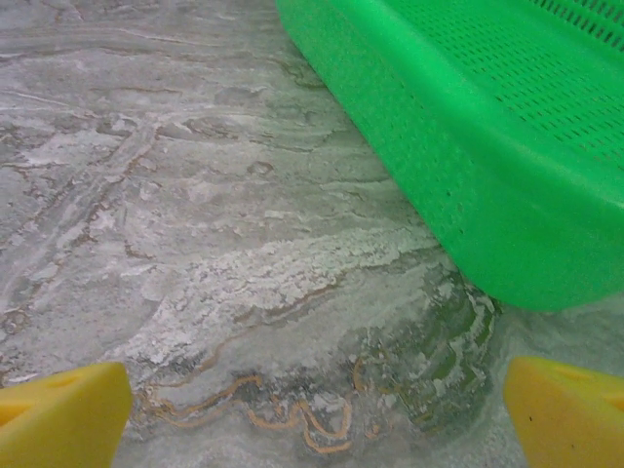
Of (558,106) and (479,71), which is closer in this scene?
(558,106)

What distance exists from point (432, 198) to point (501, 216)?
49mm

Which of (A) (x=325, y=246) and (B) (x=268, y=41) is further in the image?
(B) (x=268, y=41)

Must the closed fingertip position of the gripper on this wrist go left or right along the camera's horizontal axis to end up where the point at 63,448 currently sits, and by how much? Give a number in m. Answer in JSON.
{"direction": "left", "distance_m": 0.048}

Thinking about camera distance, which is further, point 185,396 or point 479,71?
point 479,71

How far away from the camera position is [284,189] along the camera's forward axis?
0.685ft

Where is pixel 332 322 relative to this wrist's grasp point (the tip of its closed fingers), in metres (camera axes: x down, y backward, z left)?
(0.002, -0.068, -0.007)

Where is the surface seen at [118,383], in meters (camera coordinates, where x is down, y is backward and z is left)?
(0.036, -0.090, 0.046)

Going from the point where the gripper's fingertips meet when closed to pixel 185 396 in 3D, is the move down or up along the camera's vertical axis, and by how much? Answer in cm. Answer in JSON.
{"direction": "down", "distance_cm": 2.6}

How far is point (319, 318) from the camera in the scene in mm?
162

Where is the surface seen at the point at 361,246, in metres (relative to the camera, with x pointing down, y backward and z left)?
(0.006, -0.185, -0.023)

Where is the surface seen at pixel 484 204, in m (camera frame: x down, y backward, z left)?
(-0.010, -0.122, -0.055)

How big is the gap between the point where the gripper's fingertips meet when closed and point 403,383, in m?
0.066

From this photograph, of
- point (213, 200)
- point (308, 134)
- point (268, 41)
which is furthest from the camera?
point (268, 41)

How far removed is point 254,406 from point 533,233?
0.111m

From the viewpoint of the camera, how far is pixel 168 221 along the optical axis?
0.195 metres

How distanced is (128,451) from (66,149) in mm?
183

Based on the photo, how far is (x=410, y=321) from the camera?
0.530 ft

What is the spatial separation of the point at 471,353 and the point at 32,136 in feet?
0.917

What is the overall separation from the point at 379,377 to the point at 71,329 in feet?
0.425

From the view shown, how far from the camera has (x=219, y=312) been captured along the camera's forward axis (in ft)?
0.538

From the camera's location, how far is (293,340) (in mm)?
156

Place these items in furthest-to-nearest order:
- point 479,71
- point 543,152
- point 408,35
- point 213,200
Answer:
point 479,71, point 213,200, point 408,35, point 543,152

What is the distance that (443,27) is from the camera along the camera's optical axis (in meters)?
0.315

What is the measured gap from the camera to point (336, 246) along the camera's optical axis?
18.5 cm

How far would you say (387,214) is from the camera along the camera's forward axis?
0.647 feet

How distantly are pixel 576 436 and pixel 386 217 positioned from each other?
0.441 ft
